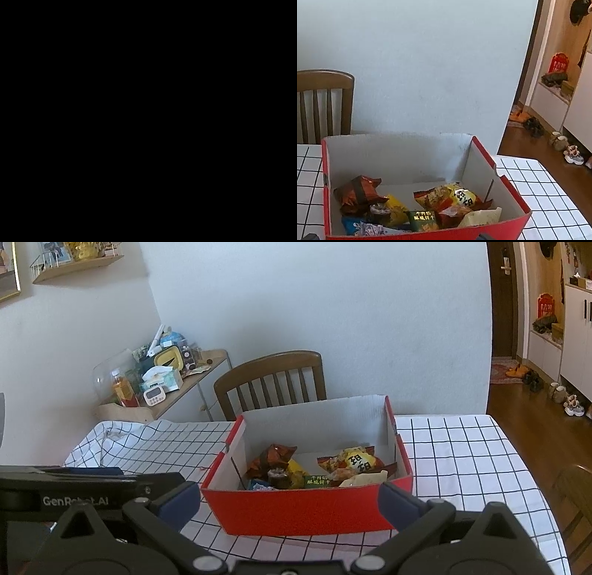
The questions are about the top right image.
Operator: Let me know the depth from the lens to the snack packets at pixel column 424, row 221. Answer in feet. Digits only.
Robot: 1.3
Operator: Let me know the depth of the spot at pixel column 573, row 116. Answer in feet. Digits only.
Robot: 8.2
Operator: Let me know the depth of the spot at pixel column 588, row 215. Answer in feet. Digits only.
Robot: 5.9
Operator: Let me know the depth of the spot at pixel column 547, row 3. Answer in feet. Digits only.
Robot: 9.0
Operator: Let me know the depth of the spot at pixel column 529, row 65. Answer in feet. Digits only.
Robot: 10.3
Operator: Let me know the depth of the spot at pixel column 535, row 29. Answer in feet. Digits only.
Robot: 9.7
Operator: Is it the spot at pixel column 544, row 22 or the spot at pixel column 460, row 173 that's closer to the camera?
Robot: spot at pixel column 460, row 173
